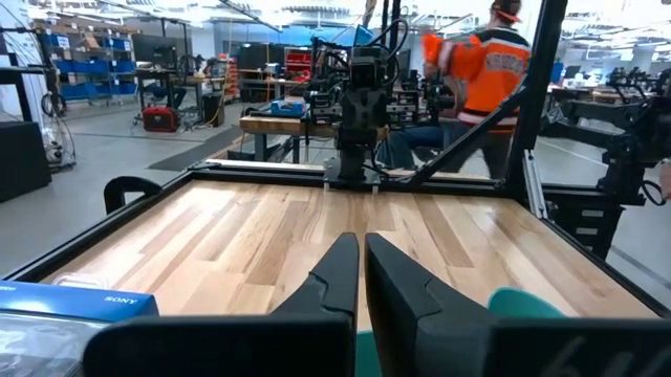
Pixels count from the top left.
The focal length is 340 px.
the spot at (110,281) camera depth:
16.1 in
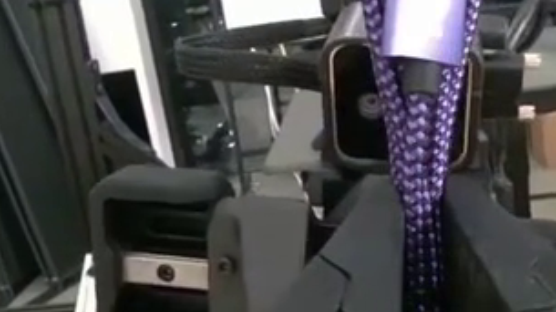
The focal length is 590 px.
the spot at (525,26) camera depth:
7.0 in
